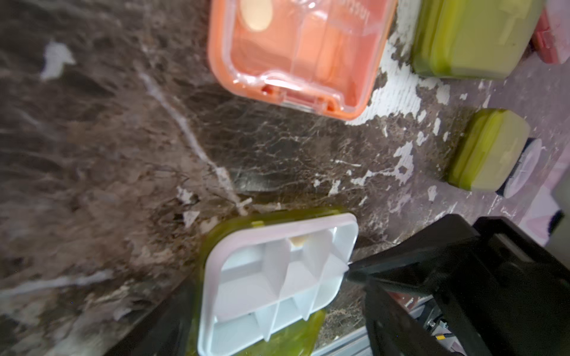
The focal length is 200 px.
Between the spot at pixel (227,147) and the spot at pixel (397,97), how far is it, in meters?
Approximately 0.109 m.
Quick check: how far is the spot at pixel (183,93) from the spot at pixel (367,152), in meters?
Approximately 0.109 m.
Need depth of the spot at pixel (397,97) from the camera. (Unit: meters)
Approximately 0.124 m.
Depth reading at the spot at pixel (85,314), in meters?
Approximately 0.080 m.
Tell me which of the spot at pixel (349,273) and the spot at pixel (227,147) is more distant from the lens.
The spot at pixel (349,273).
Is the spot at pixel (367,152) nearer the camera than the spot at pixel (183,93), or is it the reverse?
The spot at pixel (183,93).
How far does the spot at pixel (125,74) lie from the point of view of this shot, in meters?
Approximately 0.062 m.
